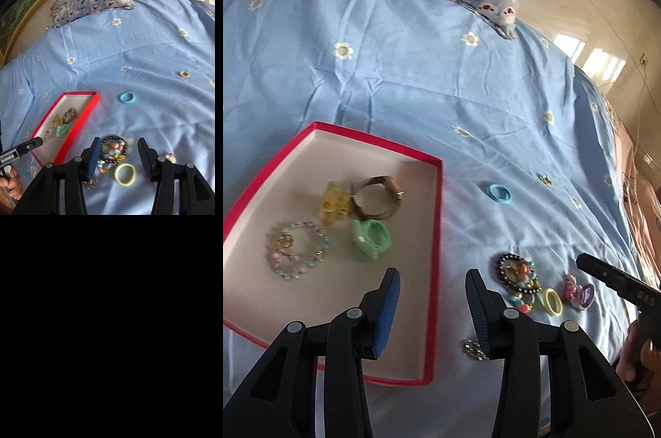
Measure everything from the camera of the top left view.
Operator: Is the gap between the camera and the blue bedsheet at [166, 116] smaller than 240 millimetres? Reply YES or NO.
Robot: YES.
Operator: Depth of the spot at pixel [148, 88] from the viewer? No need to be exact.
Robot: ~25 centimetres.
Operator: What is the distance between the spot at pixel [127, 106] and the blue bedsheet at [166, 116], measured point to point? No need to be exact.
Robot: ~10 centimetres.
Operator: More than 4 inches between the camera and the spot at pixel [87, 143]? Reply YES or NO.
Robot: YES.
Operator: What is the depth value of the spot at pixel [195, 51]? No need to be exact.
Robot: ~25 centimetres.
